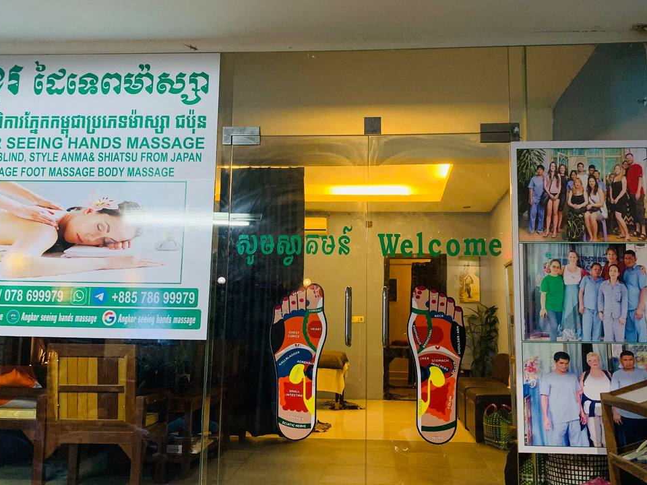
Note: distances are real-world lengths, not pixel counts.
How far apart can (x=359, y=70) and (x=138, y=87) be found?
129 centimetres

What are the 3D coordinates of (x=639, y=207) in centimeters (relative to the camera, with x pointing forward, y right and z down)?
(302, 168, -19)

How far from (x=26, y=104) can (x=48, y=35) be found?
42cm

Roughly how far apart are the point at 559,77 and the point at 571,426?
1.91 m

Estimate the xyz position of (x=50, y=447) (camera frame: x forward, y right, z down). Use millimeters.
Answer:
(3224, -1486, 1118)

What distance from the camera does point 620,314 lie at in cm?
296

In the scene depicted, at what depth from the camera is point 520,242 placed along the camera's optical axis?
307 cm

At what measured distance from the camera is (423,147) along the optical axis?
3261 millimetres

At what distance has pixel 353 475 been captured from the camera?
3.13 metres

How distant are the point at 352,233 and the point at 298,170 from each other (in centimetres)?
48

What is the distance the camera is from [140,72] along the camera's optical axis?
3436 mm

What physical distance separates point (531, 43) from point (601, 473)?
2354 mm

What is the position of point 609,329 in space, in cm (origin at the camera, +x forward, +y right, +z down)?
(297, 149, 45)

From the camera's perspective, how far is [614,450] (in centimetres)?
257

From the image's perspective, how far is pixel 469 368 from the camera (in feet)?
10.0

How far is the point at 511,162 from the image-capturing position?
10.3 feet

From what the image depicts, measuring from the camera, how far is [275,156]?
3349mm

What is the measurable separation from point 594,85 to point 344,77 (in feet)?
4.68
